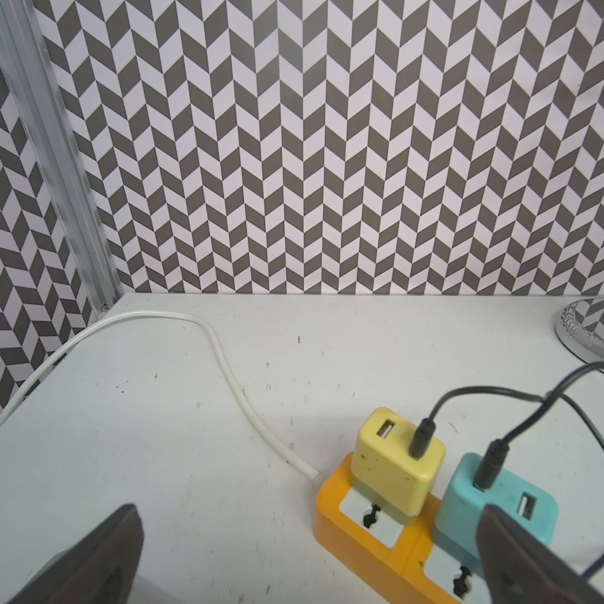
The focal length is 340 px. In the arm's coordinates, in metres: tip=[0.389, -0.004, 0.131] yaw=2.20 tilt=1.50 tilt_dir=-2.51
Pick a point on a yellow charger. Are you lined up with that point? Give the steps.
Yellow charger: pixel (397, 466)
Where the gripper would land if it went straight down: below the picture
Offset right in the picture ≈ 0.054 m
Offset up in the picture ≈ 0.054 m
Picture right, in the arm's axes = (cos(yaw), sin(yaw)) = (cos(2.20), sin(2.20)) = (-0.589, 0.808)
Picture up, in the arm's axes = (-sin(yaw), cos(yaw)) = (-0.808, -0.589)
Move = offset right × picture right + offset up × picture up = 0.054 × (-0.589, 0.808) + 0.054 × (-0.808, -0.589) = (-0.075, 0.012) m
New position = tip + move = (0.389, -0.004) + (-0.075, 0.012) = (0.314, 0.008) m
Length of the move = √((-0.075)² + 0.012²) = 0.076 m
Lined up (within 0.02 m)? 0.076 ≥ 0.02, so no
